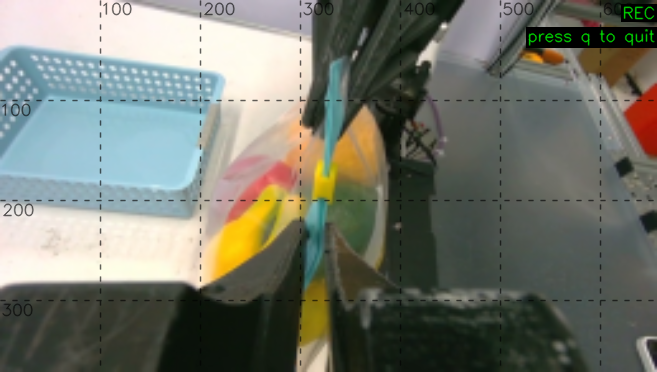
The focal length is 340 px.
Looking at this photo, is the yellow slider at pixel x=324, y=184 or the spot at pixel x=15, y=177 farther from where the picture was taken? the spot at pixel x=15, y=177
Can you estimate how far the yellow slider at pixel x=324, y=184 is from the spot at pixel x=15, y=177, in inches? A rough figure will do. 16 inches
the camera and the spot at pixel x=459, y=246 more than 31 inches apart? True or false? false
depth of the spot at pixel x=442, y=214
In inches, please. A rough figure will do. 20 inches
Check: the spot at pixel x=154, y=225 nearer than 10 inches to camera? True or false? false
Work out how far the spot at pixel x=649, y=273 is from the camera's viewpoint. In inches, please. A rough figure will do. 20 inches
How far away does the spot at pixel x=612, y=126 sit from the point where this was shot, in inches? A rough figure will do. 28 inches
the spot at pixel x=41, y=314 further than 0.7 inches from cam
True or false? true
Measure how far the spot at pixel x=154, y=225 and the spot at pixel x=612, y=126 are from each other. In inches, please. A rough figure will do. 35 inches
